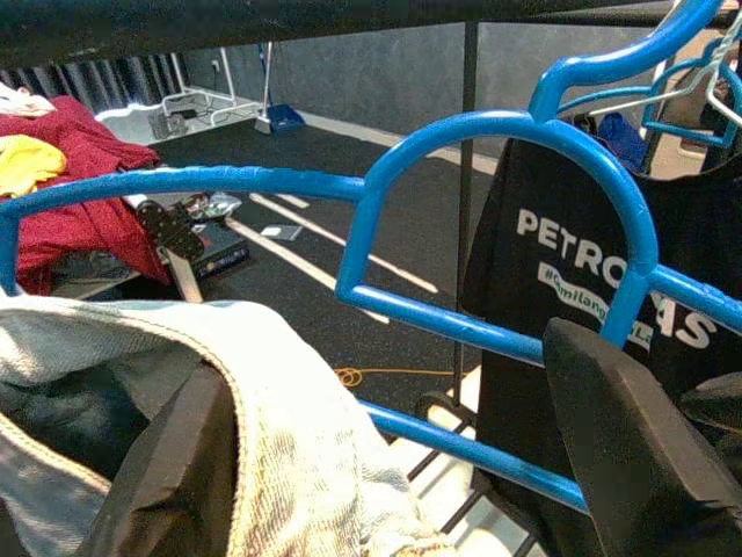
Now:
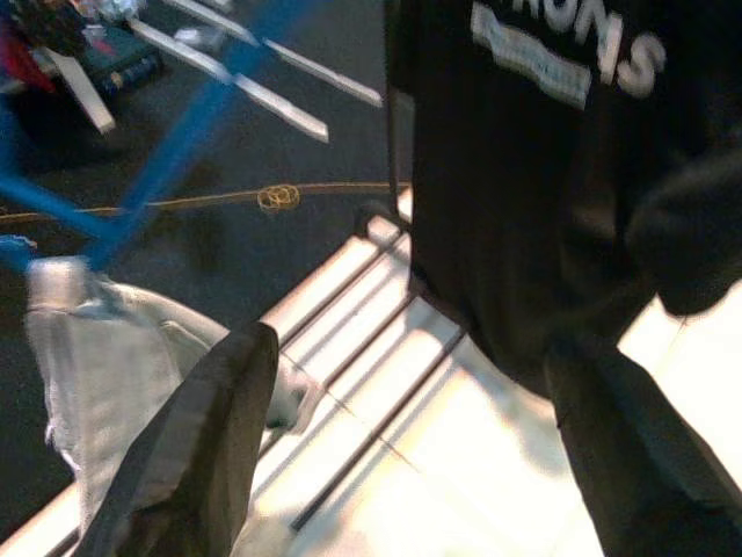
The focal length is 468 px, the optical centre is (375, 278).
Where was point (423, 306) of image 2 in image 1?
[486, 505]
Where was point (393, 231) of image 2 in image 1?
[454, 423]
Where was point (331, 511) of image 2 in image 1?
out of view
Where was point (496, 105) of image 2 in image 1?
hidden
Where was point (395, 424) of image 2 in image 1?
out of view
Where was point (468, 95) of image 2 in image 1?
[538, 327]
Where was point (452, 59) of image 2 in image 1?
[523, 298]
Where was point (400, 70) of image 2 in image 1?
[475, 297]
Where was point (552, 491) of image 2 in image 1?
out of view
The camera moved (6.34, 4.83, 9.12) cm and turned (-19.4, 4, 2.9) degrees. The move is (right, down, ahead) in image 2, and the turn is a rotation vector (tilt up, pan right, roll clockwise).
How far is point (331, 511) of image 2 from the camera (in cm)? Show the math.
Match in image 1: out of view, so can't triangulate
Depth ~ 76.6 cm
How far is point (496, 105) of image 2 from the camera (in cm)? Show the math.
Match in image 1: hidden, so can't triangulate
Depth ~ 48.7 cm
